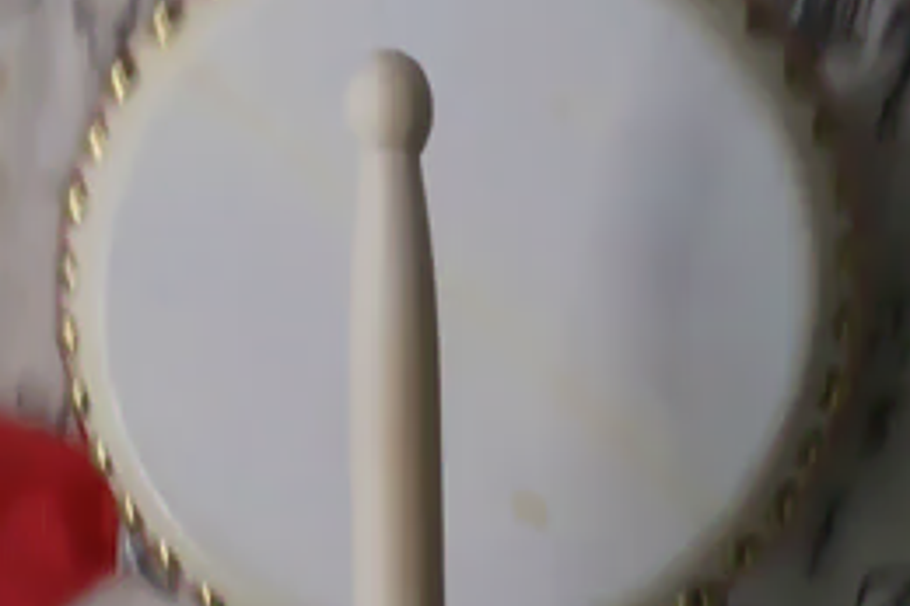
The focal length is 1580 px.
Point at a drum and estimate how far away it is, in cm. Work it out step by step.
Location: (635, 180)
Edges: (61, 281), (852, 281)
Apparent size = 852 - 61 = 791 px
Physical size ≈ 15.8 cm
Distance = focal length × physical size / apparent size = 1580 × 15.8 / 791 = 31.6 cm
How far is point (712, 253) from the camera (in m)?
0.304
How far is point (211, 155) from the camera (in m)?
0.308
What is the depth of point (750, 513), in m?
0.316
